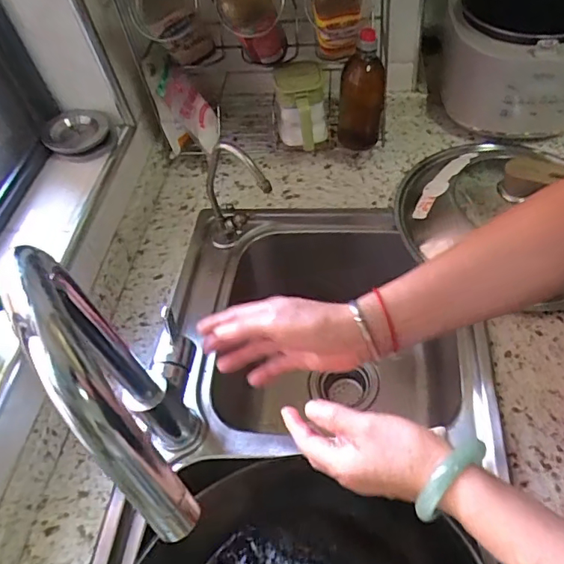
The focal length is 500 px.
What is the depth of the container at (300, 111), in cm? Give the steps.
Opposite edges: (299, 61), (306, 151)
Physical span ≈ 13.7 cm
Span in pixels = √((306 − 299)² + (151 − 61)²) = 90 px
Distance from the camera = focal length × physical span ÷ span in pixels = 500 × 13.7 ÷ 90 = 76.1 cm
